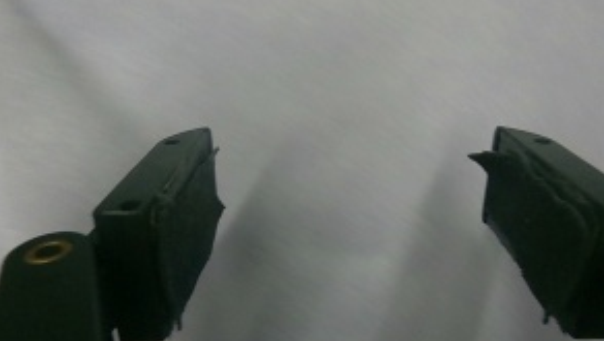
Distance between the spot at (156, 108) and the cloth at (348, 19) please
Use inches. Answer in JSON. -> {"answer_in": 2.9}
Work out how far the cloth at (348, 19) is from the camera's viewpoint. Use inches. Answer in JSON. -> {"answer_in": 6.3}
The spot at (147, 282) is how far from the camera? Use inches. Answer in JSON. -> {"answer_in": 2.9}
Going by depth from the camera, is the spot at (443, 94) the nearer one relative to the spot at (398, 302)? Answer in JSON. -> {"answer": false}
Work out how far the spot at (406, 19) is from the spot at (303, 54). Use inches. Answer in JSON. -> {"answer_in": 1.6}
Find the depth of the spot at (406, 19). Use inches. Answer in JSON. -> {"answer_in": 6.3}
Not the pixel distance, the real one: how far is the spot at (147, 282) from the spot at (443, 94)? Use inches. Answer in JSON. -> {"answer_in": 4.4}
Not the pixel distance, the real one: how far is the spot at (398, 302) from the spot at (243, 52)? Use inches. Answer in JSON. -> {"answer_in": 3.8}
